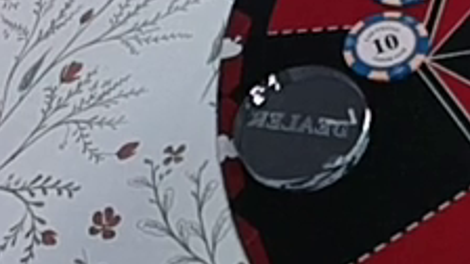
<question>From the viewpoint of someone looking out from the camera, is the chip near (x=387, y=49) on their left or right?</question>
<answer>right</answer>
<question>From which side should air be blown at the chip near (x=387, y=49) to move it away from the photo's middle, left or right?</question>
<answer>left</answer>
